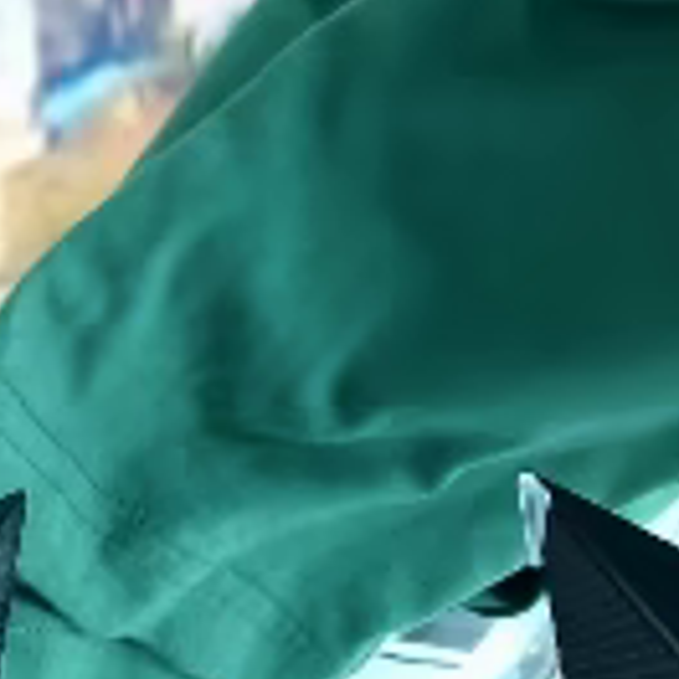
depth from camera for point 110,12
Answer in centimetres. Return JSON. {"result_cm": 24.2}
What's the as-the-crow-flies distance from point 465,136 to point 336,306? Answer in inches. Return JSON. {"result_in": 1.8}
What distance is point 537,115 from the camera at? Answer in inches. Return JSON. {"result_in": 10.5}
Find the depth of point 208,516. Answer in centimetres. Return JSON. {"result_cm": 26.5}
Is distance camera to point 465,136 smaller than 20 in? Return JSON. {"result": true}
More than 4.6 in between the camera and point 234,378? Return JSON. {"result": true}
